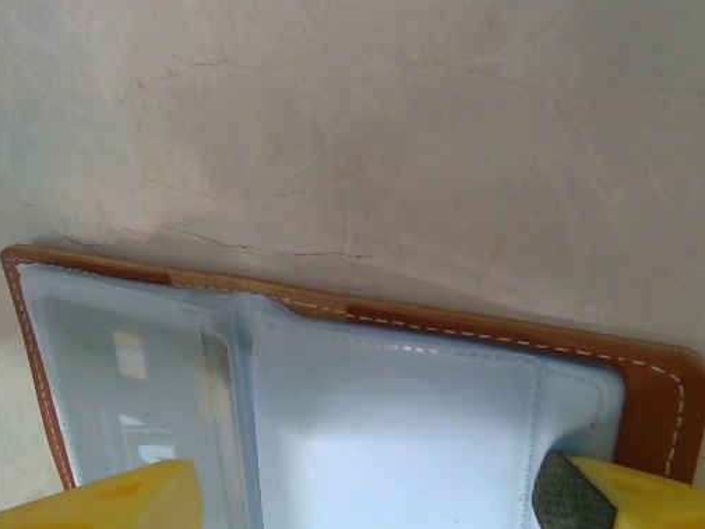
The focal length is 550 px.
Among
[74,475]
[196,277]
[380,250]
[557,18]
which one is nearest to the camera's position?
[557,18]

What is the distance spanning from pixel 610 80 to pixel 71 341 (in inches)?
4.87

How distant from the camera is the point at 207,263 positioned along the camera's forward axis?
0.385 feet

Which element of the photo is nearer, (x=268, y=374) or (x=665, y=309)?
(x=665, y=309)

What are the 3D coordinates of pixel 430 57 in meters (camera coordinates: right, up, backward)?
(0.012, 0.031, -0.082)

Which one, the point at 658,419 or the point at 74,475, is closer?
the point at 658,419

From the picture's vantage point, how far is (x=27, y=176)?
0.136 metres

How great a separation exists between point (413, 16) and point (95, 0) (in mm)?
67

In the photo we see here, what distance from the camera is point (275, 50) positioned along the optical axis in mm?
94

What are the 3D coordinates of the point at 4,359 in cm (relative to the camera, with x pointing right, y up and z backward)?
(-10.8, -3.0, -17.2)

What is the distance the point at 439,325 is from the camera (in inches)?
3.65

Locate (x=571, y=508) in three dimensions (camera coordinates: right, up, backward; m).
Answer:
(0.033, -0.036, -0.080)

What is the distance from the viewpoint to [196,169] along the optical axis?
0.363ft

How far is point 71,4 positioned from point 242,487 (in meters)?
0.106

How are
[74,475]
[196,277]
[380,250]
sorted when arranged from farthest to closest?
[74,475] → [196,277] → [380,250]

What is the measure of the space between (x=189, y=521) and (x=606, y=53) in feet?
0.303

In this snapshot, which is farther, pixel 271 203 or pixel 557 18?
pixel 271 203

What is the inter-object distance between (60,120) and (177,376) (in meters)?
0.063

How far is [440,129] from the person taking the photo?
85mm

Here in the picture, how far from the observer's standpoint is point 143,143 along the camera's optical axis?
0.115 m

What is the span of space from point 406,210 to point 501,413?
0.121 ft

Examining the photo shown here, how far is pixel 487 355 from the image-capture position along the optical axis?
0.086m

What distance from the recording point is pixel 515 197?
0.083 meters
